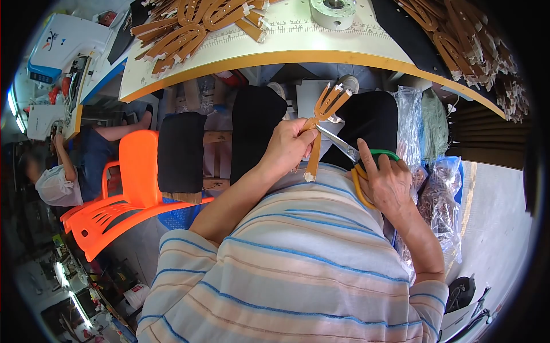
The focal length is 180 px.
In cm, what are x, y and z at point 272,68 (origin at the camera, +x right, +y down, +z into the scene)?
(2.4, -62.3, 91.9)

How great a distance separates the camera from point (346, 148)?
274 mm

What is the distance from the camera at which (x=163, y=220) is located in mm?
1128

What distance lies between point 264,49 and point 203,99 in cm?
97.6

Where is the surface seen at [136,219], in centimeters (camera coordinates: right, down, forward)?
(-52.4, 18.6, 54.1)

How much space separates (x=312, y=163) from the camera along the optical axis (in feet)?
0.914

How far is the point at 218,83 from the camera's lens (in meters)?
0.930

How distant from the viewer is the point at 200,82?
102.8 cm

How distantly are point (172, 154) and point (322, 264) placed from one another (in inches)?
24.50

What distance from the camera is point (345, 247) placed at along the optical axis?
0.581 feet

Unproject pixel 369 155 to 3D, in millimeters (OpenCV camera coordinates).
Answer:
(161, -28, 250)

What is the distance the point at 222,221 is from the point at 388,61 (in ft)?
1.150

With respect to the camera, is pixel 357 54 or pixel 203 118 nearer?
pixel 357 54

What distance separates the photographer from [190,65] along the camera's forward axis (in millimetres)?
227

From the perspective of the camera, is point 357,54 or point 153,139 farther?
point 153,139

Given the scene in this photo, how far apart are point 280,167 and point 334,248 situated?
5.39 inches

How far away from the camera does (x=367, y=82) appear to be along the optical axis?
0.786m

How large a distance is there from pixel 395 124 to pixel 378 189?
0.255 metres

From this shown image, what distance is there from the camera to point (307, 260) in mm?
169

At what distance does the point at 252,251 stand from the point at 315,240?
6.9cm
